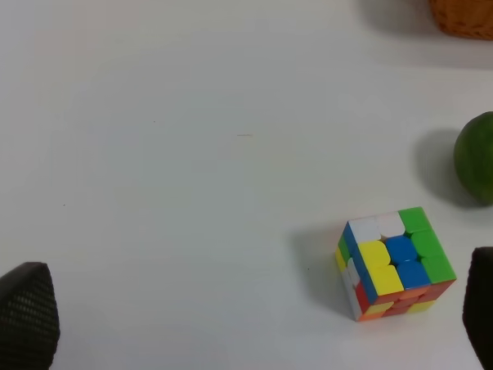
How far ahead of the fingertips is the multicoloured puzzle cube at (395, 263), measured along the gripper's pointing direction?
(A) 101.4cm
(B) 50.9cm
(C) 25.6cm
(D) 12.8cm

D

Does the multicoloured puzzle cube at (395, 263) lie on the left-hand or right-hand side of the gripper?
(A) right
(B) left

A

